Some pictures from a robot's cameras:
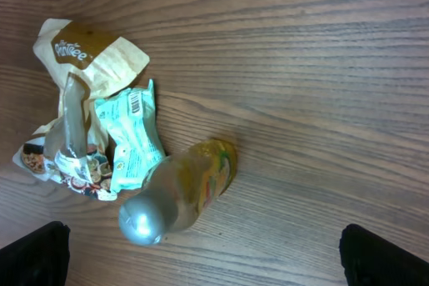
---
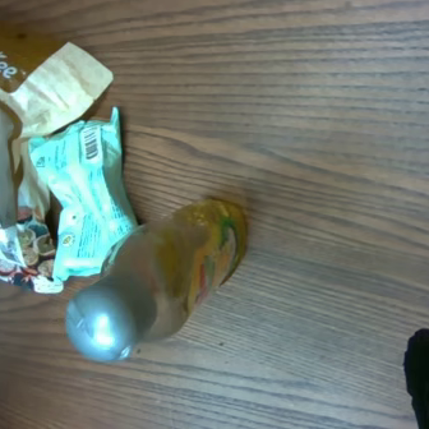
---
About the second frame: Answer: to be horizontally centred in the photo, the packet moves right.
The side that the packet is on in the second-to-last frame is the left.
